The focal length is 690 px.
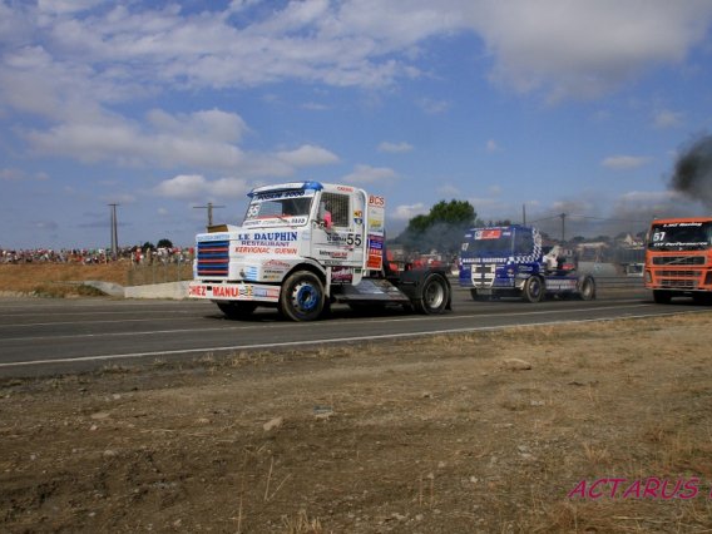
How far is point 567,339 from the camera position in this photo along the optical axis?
36.5 feet

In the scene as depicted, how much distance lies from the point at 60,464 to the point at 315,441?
1.58 m

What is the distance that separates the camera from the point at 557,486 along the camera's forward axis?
12.7ft

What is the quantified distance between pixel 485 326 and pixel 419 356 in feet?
16.5

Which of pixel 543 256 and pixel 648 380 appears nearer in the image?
pixel 648 380

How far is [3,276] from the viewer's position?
41.3m

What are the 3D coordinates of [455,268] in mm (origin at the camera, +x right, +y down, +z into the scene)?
(4123, 78, 28231)

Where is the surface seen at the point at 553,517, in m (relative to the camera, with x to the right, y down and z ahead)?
(0.98, 1.25, 3.39)

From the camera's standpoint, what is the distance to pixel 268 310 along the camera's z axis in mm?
18018

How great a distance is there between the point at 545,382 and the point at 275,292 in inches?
318

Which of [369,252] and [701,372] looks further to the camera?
[369,252]

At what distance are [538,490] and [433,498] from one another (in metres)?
0.62

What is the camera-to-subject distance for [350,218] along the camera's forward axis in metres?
15.5

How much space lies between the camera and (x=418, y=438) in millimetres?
4803

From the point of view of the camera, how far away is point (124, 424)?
16.7 ft

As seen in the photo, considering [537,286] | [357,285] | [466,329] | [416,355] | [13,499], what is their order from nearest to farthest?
[13,499] → [416,355] → [466,329] → [357,285] → [537,286]

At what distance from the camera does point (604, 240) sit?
40.2m

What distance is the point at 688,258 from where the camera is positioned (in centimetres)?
2068

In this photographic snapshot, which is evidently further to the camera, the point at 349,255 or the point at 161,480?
the point at 349,255

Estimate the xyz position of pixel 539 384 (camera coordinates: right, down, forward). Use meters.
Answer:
(1.84, 1.17, 6.81)

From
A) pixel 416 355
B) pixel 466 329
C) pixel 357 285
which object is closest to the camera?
pixel 416 355

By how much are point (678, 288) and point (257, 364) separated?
666 inches

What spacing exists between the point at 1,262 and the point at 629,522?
59.6m
